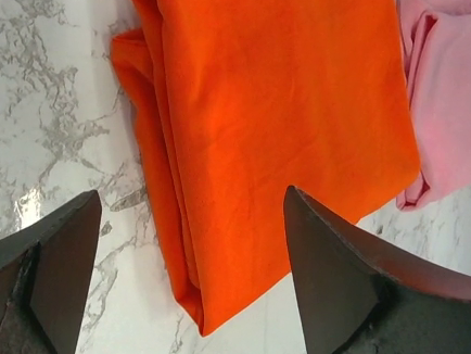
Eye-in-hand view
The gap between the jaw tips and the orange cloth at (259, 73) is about 11.8 cm.
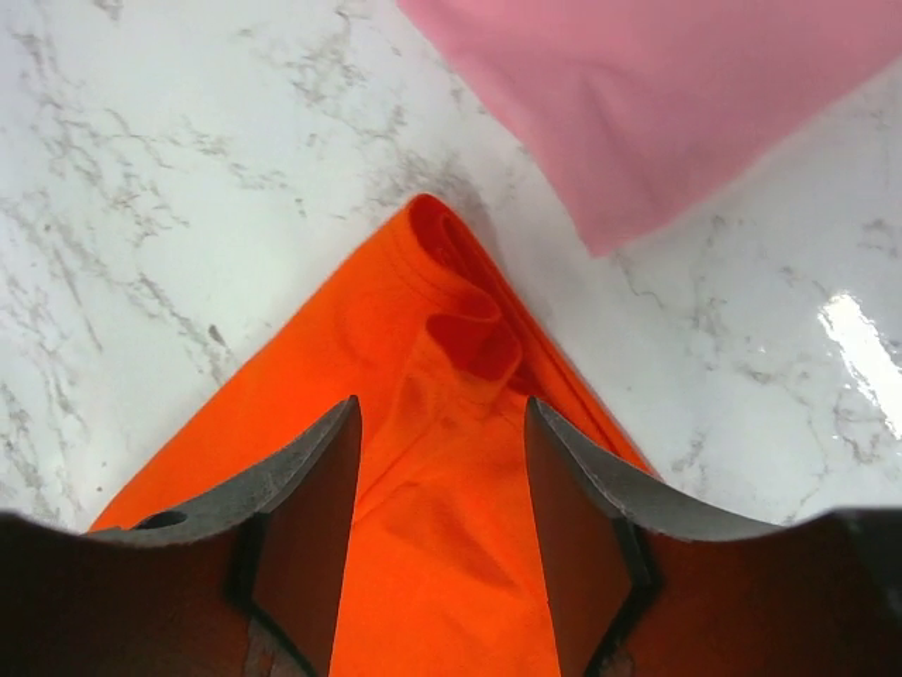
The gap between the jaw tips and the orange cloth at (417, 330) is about 6.1 cm.
